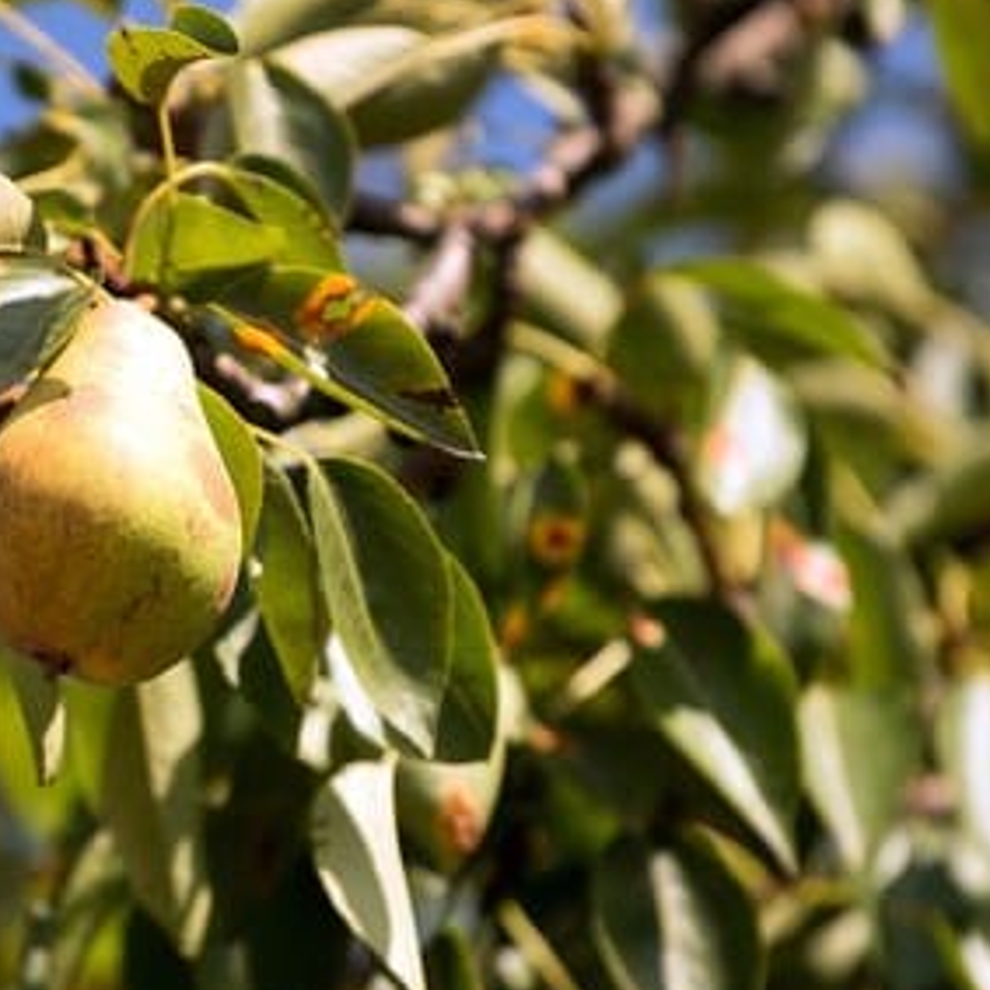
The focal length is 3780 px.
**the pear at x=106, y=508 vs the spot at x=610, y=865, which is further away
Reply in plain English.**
The spot at x=610, y=865 is more distant.

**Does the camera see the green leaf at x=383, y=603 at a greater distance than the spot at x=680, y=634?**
No.

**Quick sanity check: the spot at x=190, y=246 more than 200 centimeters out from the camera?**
No.

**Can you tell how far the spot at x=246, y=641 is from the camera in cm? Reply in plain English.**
Roughly 94.9 centimeters from the viewpoint.

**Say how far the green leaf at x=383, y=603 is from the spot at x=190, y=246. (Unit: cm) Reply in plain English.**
Close to 10.0 centimeters.

